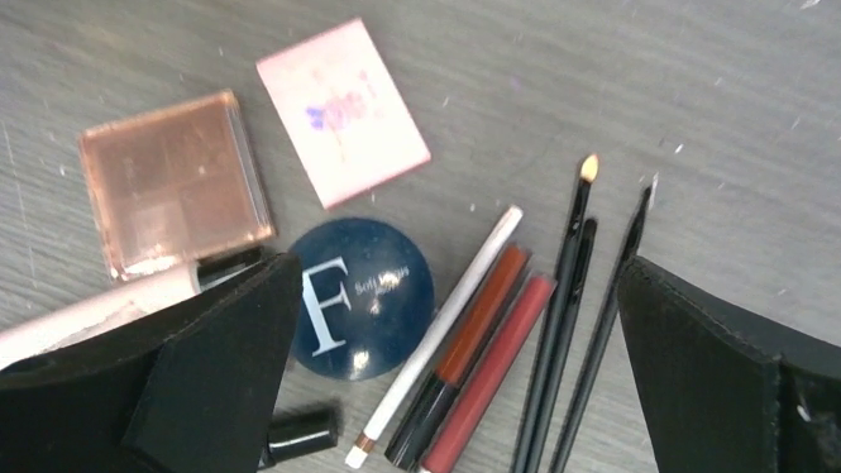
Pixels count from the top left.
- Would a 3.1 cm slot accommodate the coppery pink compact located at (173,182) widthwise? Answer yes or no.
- no
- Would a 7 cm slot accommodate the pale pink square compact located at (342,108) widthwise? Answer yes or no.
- yes
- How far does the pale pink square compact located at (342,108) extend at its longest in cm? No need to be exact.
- 7 cm
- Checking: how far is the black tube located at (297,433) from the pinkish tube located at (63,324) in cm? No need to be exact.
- 10 cm
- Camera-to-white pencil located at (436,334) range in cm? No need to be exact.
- 23 cm
